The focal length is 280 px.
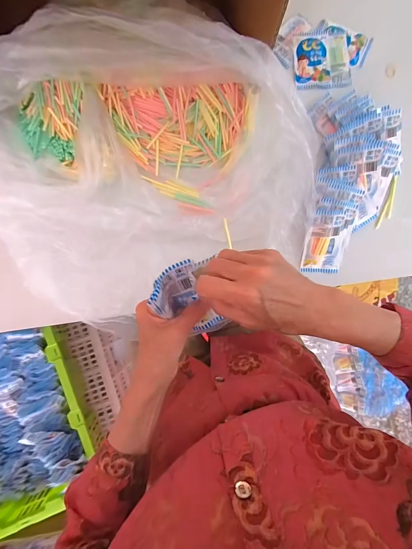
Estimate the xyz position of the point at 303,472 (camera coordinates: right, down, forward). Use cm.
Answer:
(8.6, 17.6, 24.4)

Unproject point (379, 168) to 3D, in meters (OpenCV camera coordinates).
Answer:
(0.283, -0.173, 0.450)

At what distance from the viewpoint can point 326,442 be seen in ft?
0.861

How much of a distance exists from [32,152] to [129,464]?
452mm

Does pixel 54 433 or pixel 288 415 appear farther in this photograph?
pixel 54 433

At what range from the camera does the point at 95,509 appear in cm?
29.1

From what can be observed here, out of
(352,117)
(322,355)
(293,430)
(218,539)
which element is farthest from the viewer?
(322,355)

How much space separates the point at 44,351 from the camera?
605 mm

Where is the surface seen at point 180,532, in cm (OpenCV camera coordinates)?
(-2.1, 21.5, 23.0)

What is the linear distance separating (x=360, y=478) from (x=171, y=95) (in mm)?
549

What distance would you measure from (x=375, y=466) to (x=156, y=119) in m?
0.535

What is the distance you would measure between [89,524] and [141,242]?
0.342 meters

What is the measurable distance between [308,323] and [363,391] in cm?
90.4

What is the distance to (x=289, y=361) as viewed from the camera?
1.635ft

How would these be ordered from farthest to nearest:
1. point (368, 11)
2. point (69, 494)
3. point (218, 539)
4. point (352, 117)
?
point (368, 11), point (352, 117), point (69, 494), point (218, 539)

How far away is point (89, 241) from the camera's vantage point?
413 mm

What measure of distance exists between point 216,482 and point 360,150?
19.61 inches

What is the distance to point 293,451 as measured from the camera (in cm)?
26.4

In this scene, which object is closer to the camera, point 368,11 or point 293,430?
point 293,430

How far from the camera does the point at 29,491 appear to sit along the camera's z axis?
2.066 feet

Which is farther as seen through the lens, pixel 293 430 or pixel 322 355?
pixel 322 355

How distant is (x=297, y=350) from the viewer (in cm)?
50.7

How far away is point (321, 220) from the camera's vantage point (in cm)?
44.4
